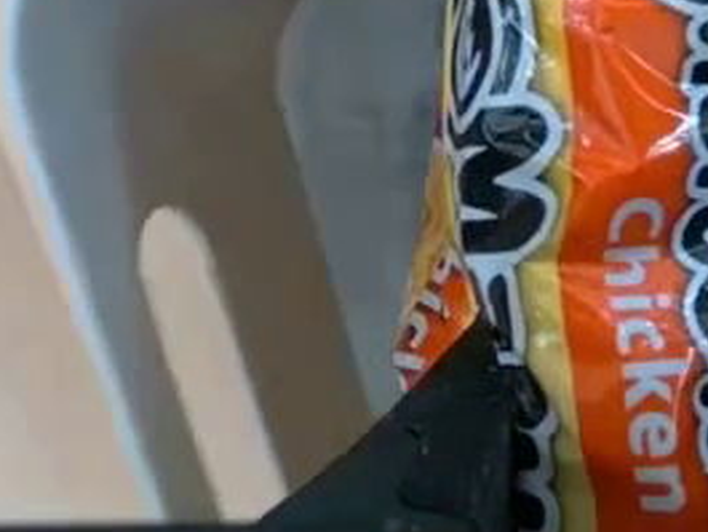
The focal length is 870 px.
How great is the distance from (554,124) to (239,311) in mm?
127

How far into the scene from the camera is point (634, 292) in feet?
0.246

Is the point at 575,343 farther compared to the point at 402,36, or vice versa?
the point at 402,36

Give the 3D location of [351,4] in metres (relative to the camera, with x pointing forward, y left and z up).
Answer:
(0.172, 0.000, 0.052)

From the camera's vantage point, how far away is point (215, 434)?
201 mm

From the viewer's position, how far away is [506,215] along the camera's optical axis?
79 millimetres

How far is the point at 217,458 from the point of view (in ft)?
0.664

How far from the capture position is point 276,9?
0.564 ft

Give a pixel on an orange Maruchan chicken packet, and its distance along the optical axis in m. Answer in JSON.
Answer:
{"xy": [618, 129], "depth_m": 0.074}

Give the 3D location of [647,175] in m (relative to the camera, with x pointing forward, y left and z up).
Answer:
(0.073, -0.026, 0.008)

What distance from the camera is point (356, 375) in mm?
192

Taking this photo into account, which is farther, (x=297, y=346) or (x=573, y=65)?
(x=297, y=346)

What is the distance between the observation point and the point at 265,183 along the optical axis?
0.606 feet

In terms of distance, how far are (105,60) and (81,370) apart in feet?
0.316

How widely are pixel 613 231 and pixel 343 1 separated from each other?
11.2 cm

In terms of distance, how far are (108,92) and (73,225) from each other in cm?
2.8

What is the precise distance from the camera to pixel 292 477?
0.658ft
